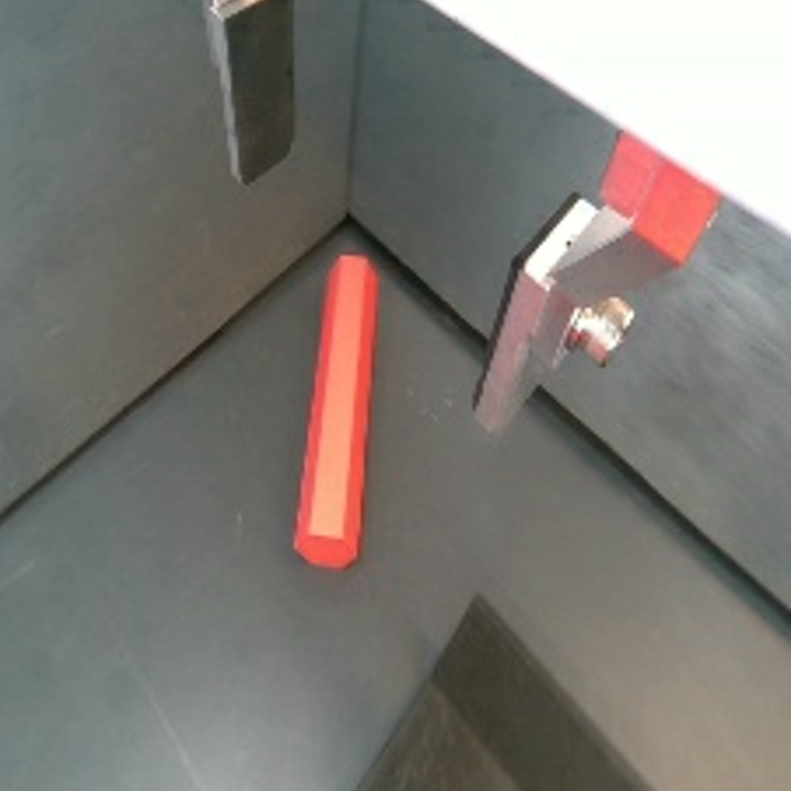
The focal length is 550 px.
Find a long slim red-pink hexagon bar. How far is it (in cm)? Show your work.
Pixel: (337, 411)
Edges: (314, 410), (370, 414)
Span in the image = √((370 − 314)² + (414 − 410)²) = 56 px
Physical span ≈ 3.3 cm
Distance from the camera = focal length × physical span ÷ span in the image = 550 × 3.3 ÷ 56 = 32.4 cm
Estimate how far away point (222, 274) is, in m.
0.361
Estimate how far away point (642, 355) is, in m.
0.309
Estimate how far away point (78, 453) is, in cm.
32.7
